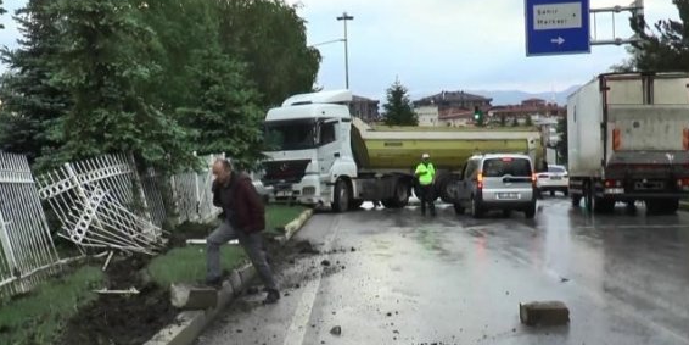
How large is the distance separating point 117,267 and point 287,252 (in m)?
4.19

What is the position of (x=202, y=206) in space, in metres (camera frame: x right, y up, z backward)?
(-3.45, -0.83, -20.33)

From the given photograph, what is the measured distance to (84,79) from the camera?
551 inches

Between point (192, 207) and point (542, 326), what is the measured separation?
40.2ft

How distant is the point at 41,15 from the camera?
18337 mm

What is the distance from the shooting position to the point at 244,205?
9.75 m

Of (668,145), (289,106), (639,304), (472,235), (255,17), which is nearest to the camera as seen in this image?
(639,304)

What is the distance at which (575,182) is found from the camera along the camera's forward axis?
27430mm

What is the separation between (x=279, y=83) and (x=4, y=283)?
111 feet

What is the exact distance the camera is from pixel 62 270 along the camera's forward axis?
1083 centimetres

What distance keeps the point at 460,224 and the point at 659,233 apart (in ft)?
16.3

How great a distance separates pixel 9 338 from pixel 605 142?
19.0 meters

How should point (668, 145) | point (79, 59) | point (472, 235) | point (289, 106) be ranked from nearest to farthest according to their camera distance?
1. point (79, 59)
2. point (472, 235)
3. point (668, 145)
4. point (289, 106)

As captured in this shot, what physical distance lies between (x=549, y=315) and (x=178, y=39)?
773 inches

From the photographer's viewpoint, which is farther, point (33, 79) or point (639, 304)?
point (33, 79)

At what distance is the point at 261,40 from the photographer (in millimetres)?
40941

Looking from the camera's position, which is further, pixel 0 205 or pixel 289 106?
pixel 289 106

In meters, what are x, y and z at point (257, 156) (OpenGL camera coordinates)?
(-2.75, 0.50, -26.46)

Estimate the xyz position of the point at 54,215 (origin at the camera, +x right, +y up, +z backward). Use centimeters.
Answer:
(-424, -62, -1215)

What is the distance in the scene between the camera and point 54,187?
38.1 ft

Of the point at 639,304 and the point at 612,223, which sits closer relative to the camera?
the point at 639,304

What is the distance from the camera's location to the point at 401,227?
20643 mm

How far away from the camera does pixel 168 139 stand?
15438 millimetres
